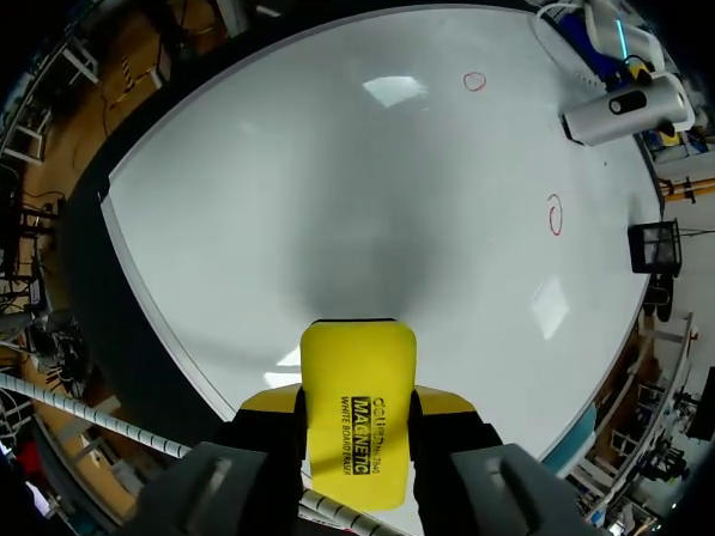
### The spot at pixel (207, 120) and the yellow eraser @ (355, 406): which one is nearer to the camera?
The yellow eraser @ (355, 406).

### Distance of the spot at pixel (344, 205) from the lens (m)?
~0.175 meters.

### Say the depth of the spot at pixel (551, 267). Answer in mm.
~193 millimeters.

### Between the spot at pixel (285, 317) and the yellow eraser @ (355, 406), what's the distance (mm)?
~93 millimeters.

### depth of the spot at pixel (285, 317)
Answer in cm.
~16.9 centimeters.

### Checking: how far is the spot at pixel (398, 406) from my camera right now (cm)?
~9.3 centimeters.

